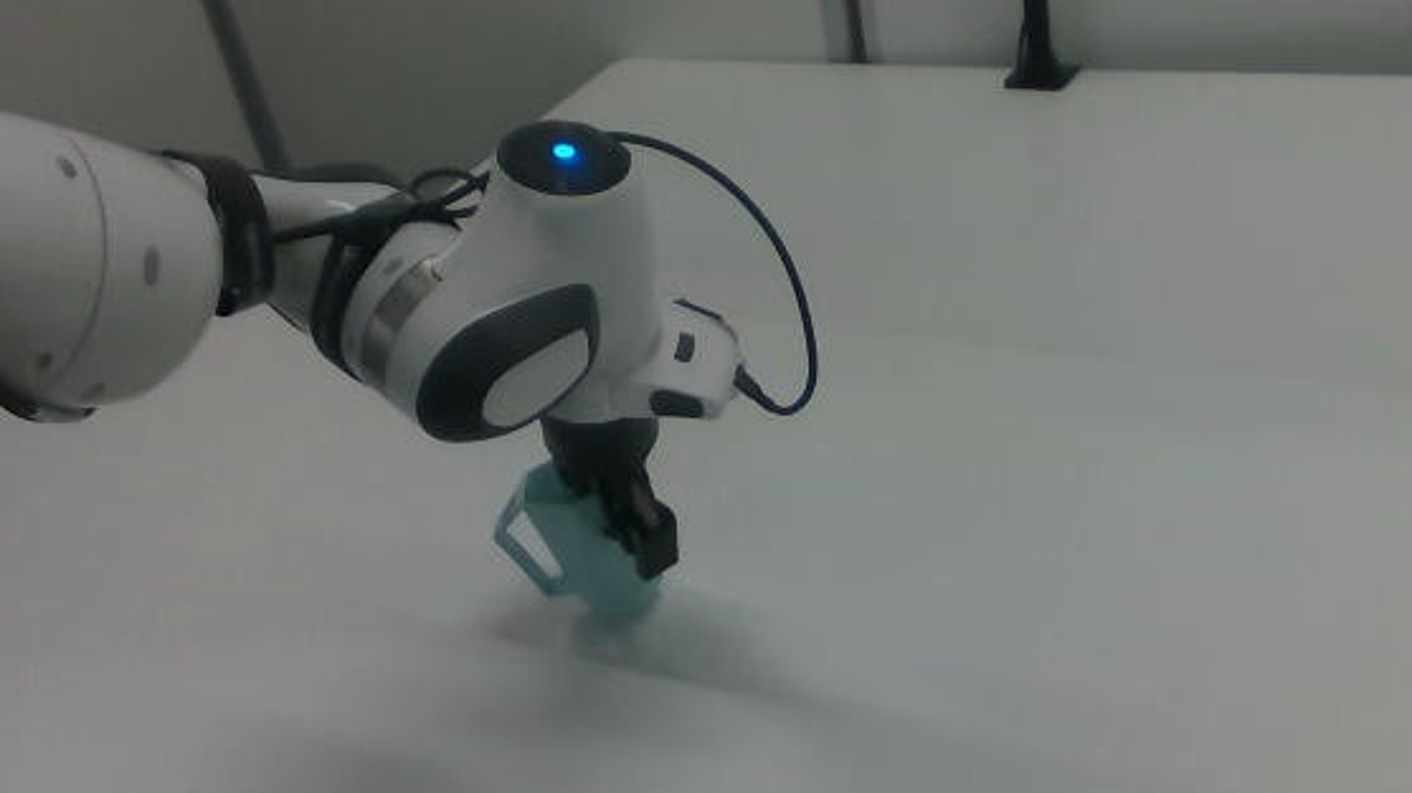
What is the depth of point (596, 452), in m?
0.940
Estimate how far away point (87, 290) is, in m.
0.559
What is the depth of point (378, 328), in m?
0.781
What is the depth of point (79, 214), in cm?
55.6
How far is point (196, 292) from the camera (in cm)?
60.5
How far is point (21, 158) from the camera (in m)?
0.545
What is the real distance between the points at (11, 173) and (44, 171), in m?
0.014
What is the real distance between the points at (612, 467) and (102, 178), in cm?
42.4
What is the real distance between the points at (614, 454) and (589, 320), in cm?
14.8
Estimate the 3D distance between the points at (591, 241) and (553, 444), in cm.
19.3
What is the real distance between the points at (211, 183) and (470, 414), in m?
0.165
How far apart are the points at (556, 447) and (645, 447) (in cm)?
5.5
